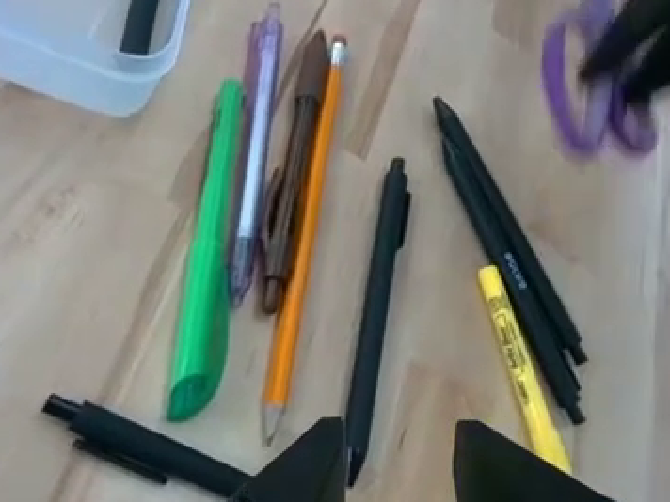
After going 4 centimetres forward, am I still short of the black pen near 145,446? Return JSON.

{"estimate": true}

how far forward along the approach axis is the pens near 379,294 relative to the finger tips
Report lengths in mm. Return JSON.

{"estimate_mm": 161}

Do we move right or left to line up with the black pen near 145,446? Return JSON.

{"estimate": "left"}

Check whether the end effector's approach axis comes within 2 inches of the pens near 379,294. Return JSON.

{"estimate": true}

